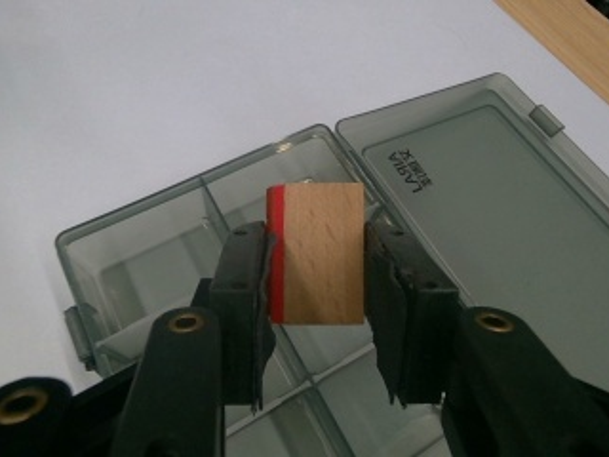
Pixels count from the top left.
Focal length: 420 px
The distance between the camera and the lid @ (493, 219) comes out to 22.7 centimeters.
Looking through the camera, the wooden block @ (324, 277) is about 9.4 centimeters away.
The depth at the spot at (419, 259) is 8.3 centimeters.
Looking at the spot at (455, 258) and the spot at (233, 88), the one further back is the spot at (233, 88).
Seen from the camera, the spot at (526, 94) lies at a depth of 27.8 centimeters.
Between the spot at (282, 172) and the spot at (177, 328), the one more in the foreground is the spot at (177, 328).
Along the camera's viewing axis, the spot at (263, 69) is 26.5 centimeters out.
